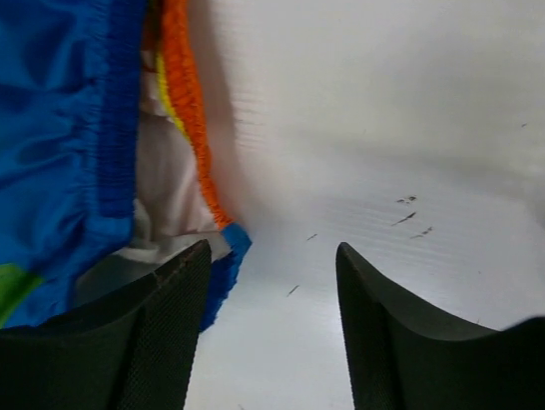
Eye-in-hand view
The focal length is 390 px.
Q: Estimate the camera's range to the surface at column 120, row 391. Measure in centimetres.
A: About 7.3 cm
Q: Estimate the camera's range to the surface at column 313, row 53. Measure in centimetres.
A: About 21.1 cm
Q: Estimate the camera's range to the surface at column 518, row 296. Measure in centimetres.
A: About 23.6 cm
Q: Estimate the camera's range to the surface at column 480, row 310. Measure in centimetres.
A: About 24.0 cm
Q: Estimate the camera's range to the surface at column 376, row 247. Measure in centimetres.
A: About 23.4 cm
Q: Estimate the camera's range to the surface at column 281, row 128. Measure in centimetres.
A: About 22.2 cm
